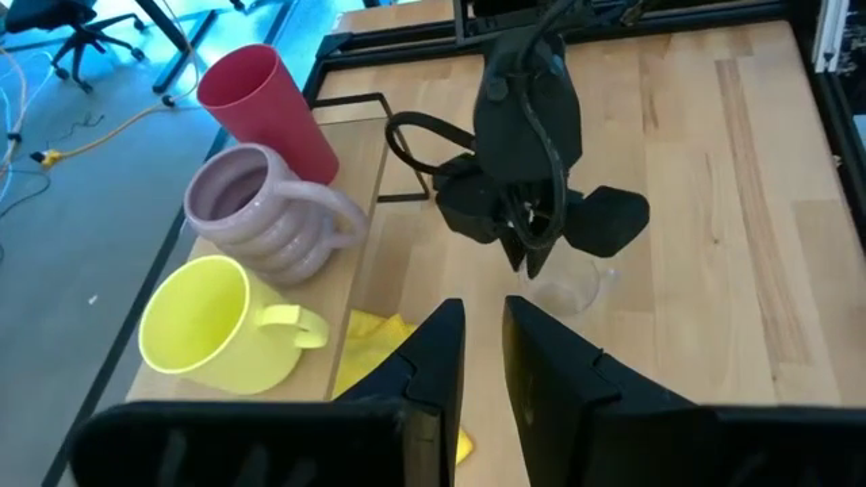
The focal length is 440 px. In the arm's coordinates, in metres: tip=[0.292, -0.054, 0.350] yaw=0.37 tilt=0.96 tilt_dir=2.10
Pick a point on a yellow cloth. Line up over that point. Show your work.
Yellow cloth: pixel (376, 333)
Going straight down, the gripper lands at: (534, 481)
Gap right in the picture ≈ -0.161 m
Gap up in the picture ≈ 0.157 m
Picture right, in the arm's axes = (cos(yaw), sin(yaw)) = (cos(0.37), sin(0.37)) = (0.932, 0.362)
Picture up, in the arm's axes = (-sin(yaw), cos(yaw)) = (-0.362, 0.932)
Move = gap right × picture right + gap up × picture up = -0.161 × (0.932, 0.362) + 0.157 × (-0.362, 0.932) = (-0.207, 0.088) m
Goal = tip + move = (0.292, -0.054) + (-0.207, 0.088) = (0.085, 0.034) m
Distance to move = √((-0.207)² + 0.088²) = 0.225 m
Already lined up (within 0.02 m)? 0.225 ≥ 0.02, so no
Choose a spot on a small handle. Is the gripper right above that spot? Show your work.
Small handle: pixel (299, 190)
Going straight down, the gripper lands at: (534, 481)
Gap right in the picture ≈ -0.141 m
Gap up in the picture ≈ 0.173 m
Picture right, in the arm's axes = (cos(yaw), sin(yaw)) = (cos(0.37), sin(0.37)) = (0.932, 0.362)
Picture up, in the arm's axes = (-sin(yaw), cos(yaw)) = (-0.362, 0.932)
Move = gap right × picture right + gap up × picture up = -0.141 × (0.932, 0.362) + 0.173 × (-0.362, 0.932) = (-0.194, 0.110) m
Goal = tip + move = (0.292, -0.054) + (-0.194, 0.110) = (0.098, 0.056) m
Distance to move = √((-0.194)² + 0.110²) = 0.223 m
Lined up (within 0.02 m)? 0.223 ≥ 0.02, so no
